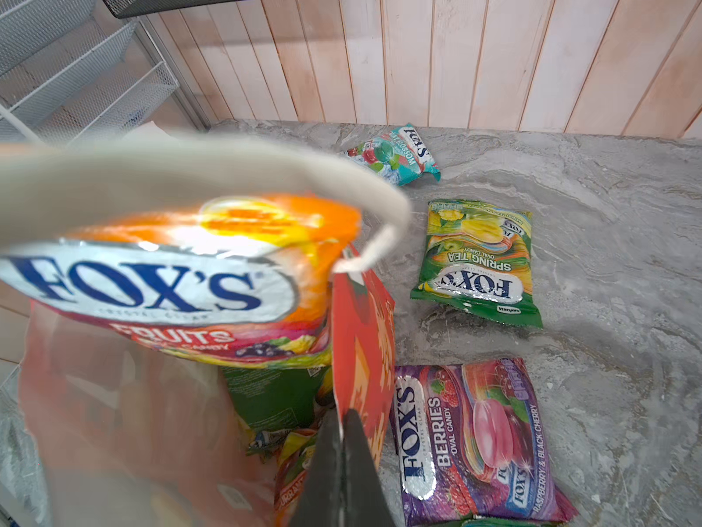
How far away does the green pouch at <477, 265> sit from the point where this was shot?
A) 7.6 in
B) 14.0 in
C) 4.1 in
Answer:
B
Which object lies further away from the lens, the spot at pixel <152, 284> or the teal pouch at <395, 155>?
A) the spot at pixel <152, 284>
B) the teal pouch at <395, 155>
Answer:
B
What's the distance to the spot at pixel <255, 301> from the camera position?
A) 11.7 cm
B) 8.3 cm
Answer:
B
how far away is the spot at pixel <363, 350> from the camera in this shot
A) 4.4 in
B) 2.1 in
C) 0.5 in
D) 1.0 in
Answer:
A
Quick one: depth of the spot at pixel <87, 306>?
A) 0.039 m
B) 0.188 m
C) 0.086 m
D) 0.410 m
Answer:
C
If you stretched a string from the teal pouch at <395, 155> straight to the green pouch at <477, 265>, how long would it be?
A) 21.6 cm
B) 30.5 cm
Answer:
A
